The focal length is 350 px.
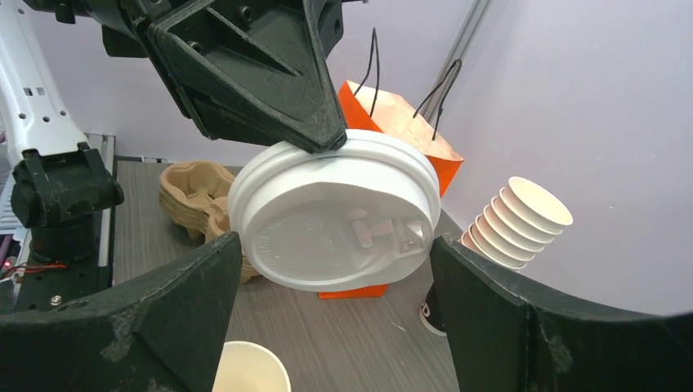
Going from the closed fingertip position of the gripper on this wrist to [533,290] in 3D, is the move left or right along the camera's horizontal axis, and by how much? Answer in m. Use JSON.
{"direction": "right", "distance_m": 0.051}

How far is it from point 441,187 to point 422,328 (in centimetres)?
23.7

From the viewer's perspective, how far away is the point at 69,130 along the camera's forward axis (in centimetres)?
38.0

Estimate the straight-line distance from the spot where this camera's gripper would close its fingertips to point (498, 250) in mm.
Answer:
358

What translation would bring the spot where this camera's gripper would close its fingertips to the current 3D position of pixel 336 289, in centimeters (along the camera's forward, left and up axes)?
(1.4, 0.0, -2.3)

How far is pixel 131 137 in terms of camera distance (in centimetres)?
69.8

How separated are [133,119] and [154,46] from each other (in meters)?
0.638

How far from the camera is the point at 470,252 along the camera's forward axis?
12.0 centimetres

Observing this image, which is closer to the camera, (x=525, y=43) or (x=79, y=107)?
(x=79, y=107)

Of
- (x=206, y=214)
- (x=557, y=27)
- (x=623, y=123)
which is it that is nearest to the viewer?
(x=206, y=214)

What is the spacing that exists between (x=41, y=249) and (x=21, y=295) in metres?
0.055

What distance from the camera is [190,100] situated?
16.0cm

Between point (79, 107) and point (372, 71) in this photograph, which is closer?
point (79, 107)

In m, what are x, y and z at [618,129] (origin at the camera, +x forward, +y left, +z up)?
(0.606, -0.479, 0.124)

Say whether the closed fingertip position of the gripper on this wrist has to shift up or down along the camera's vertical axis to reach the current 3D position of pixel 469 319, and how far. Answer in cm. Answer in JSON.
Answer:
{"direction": "down", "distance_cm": 1.8}

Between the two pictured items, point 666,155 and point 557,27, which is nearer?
point 666,155

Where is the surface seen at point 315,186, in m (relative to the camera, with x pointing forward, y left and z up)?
(0.121, 0.009, 0.005)

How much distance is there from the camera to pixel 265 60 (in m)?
0.140

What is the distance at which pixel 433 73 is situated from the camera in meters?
0.892

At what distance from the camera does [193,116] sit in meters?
0.170

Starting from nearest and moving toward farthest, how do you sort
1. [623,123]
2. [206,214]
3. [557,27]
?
[206,214] < [623,123] < [557,27]

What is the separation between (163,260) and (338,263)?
426 mm

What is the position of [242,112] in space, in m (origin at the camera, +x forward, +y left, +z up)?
(0.133, 0.038, 0.033)

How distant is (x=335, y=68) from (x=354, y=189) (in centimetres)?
71.2

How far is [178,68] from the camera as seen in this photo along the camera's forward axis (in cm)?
14.1

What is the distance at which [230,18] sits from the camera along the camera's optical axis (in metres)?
0.149

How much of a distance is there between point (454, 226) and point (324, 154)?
789 millimetres
